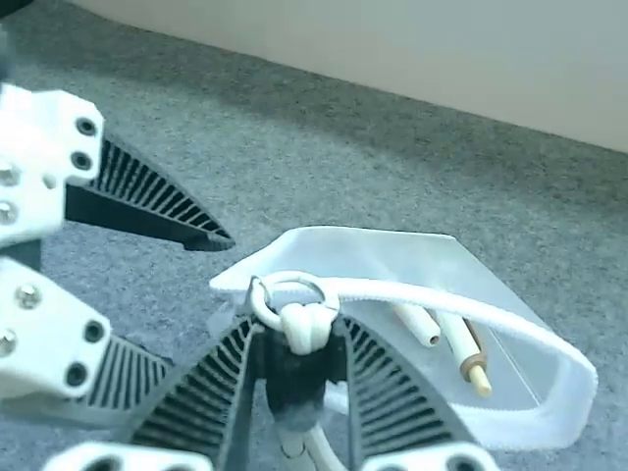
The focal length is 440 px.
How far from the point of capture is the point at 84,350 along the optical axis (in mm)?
109

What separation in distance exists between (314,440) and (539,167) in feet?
1.24

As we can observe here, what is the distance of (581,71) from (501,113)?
0.08 meters

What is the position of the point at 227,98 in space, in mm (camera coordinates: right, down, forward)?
(-108, -151, 486)

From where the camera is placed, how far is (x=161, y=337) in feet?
0.95

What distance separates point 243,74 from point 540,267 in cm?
38.3

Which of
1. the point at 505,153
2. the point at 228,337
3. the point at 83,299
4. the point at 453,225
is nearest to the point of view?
the point at 228,337

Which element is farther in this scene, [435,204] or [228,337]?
[435,204]

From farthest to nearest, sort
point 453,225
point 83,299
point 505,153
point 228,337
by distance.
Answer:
point 505,153 > point 453,225 > point 83,299 > point 228,337

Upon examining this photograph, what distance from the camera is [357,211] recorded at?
0.37 m

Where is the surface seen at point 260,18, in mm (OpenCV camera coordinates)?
(-75, -252, 514)

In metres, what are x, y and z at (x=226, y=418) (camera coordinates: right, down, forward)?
(-0.019, 0.035, 0.085)

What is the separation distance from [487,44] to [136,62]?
0.40 m

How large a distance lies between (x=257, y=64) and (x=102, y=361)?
488mm

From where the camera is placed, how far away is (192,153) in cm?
42.1

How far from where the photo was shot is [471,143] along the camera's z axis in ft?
1.45

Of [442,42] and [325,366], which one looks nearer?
[325,366]

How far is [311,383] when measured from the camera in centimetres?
11.3

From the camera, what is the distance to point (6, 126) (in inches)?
3.99

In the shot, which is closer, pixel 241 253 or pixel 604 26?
pixel 241 253

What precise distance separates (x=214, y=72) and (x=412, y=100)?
23.4 cm

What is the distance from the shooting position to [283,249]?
1.080 ft

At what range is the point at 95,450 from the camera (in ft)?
0.23
